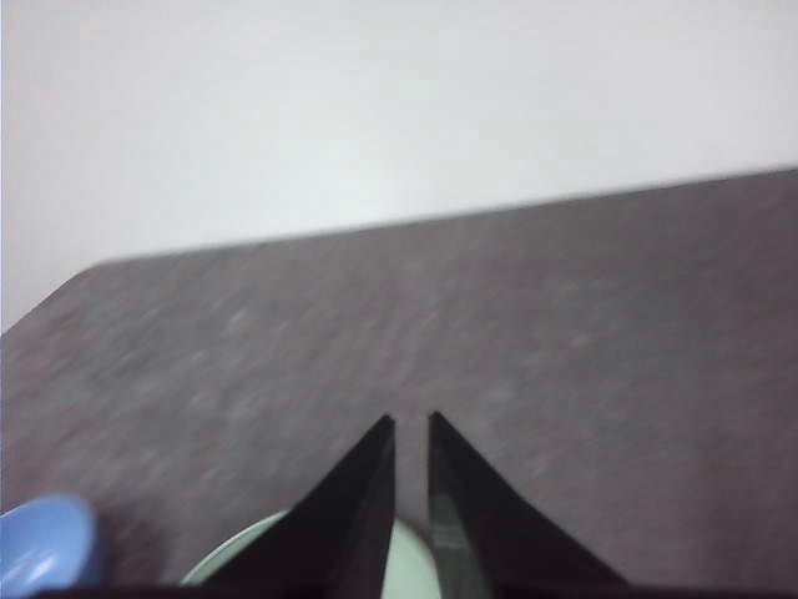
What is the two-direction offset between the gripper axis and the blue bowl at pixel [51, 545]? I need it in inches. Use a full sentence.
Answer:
The alignment correction needed for the blue bowl at pixel [51, 545] in the gripper's own frame is 10.9 inches left and 10.4 inches down.
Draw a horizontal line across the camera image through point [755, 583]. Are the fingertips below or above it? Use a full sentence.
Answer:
In the camera image, the fingertips are above point [755, 583].
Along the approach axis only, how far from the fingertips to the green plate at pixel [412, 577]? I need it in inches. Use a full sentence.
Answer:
Measured along the approach axis, the fingertips are short of the green plate at pixel [412, 577] by 6.1 inches.
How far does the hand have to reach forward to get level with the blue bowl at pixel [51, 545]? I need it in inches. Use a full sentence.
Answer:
The axial distance from the jaws to the blue bowl at pixel [51, 545] is 9.1 inches.
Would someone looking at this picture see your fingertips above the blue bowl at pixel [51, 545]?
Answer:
Yes.
